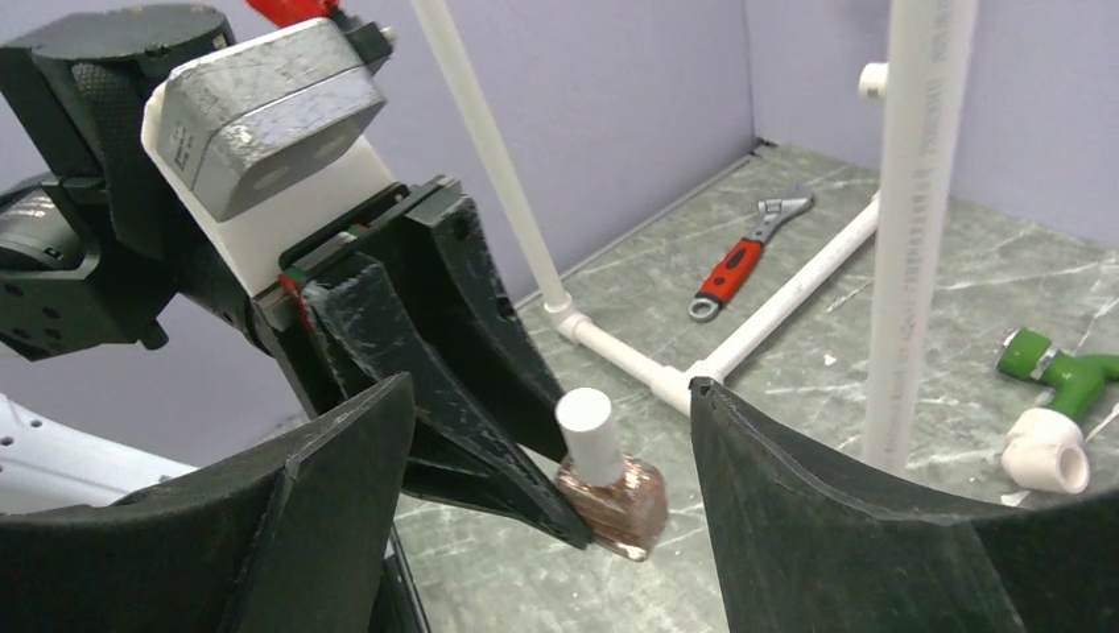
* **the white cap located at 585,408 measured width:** 0.6 in.
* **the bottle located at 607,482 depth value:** 7.0 in.
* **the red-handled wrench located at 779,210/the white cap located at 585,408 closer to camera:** The white cap.
